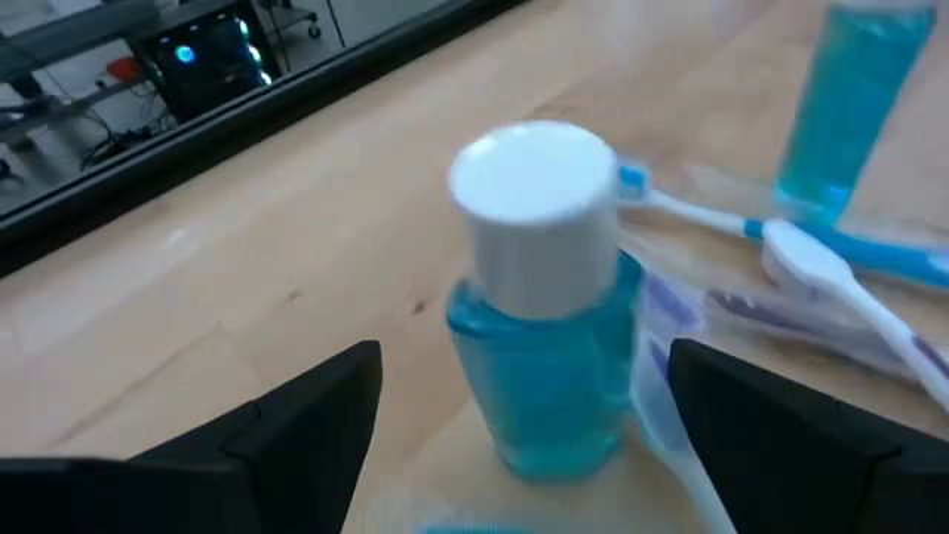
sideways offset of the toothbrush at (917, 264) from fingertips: right by 118 millimetres
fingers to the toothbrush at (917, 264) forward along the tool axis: 36 millimetres
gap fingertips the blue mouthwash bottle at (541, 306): 40 millimetres
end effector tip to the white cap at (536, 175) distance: 54 millimetres
